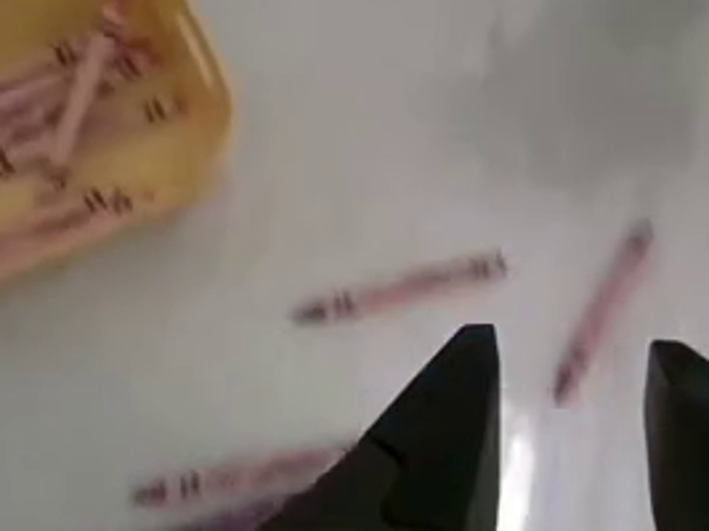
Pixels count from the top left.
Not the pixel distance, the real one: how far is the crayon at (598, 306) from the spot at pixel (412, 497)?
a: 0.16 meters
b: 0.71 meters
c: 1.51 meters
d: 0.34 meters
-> d
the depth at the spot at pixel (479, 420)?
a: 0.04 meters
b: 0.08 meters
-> b
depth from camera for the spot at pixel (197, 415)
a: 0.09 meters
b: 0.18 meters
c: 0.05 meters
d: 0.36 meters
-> d
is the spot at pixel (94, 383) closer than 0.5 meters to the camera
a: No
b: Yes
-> b
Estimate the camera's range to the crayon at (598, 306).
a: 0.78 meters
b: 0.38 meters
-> b
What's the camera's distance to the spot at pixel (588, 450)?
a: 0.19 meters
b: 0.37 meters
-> b
